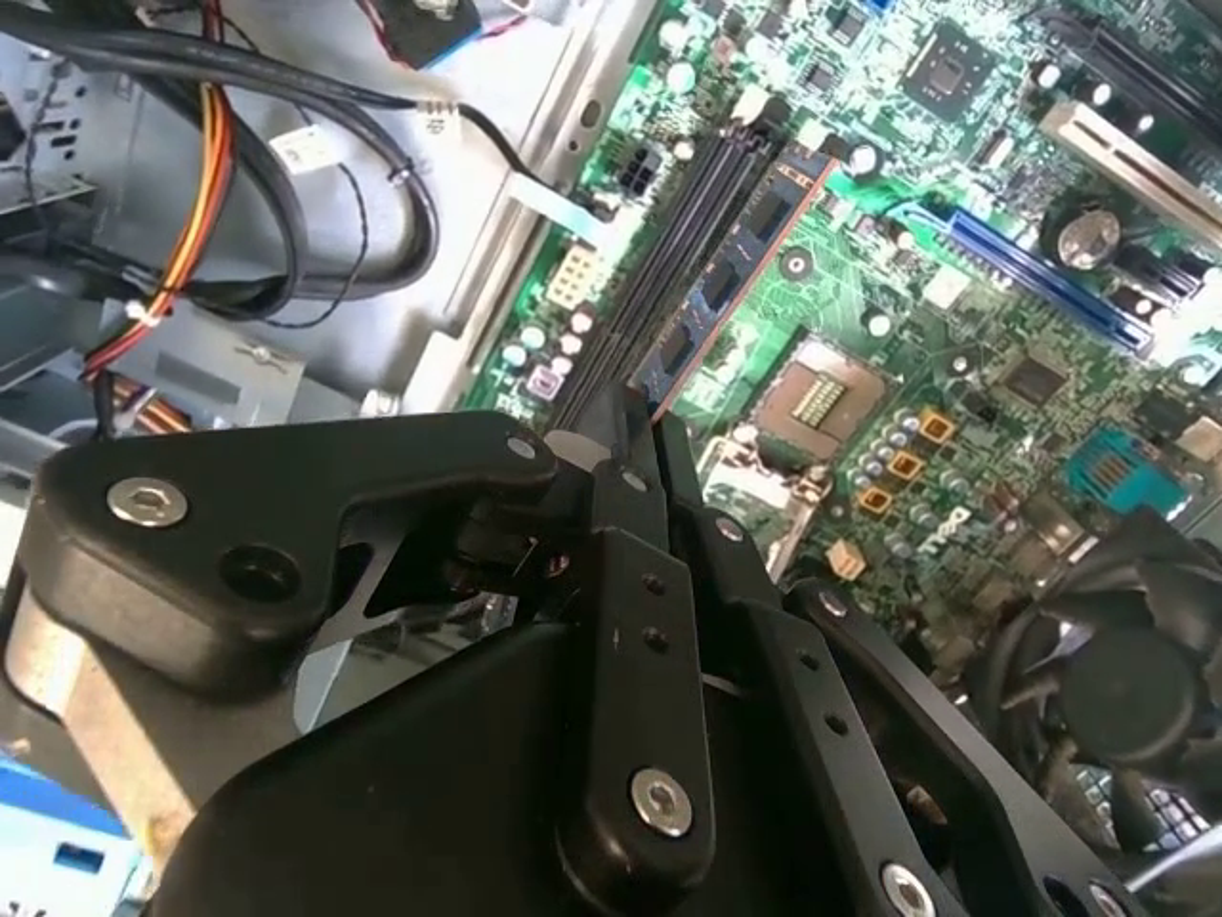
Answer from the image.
Q1. For my lab report, what is the width of the processor chip at pixel (948,75), in cm?
A1. 2.2 centimeters

